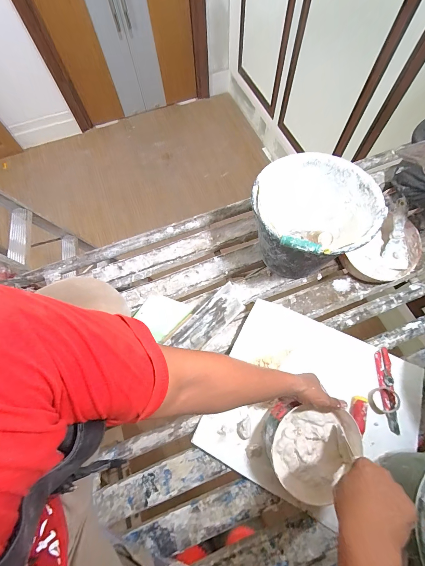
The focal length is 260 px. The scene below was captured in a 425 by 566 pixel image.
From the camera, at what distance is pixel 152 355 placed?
28.8 centimetres

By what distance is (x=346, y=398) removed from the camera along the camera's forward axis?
1.884ft

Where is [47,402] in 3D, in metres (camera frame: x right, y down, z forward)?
(-0.120, 0.087, 0.186)

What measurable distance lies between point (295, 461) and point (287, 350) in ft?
0.742

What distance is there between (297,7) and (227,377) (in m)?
2.639

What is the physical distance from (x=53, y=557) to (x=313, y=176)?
0.760 m

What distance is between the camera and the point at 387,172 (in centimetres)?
83.4

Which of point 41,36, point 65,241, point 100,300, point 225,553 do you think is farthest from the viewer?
point 41,36

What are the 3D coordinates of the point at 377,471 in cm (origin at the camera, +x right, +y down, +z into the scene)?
(22.5, 25.8, 35.0)

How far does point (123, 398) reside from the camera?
0.247 meters

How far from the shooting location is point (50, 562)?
22.4 centimetres

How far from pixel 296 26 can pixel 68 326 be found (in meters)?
2.740

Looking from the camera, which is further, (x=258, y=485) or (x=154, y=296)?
(x=154, y=296)

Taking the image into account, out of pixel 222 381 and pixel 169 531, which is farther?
pixel 169 531

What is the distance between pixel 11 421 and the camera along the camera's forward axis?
0.540 feet

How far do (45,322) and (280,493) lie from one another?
0.588m

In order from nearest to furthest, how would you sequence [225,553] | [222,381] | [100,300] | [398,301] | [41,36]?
1. [100,300]
2. [222,381]
3. [225,553]
4. [398,301]
5. [41,36]

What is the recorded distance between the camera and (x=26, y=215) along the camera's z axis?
44.36 inches

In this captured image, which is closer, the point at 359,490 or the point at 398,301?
the point at 359,490

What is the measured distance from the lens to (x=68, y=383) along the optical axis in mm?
202

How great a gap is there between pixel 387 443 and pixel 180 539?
0.472m

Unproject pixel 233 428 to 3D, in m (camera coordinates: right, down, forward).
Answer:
(0.047, 0.326, 0.572)

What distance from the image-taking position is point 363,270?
2.236ft
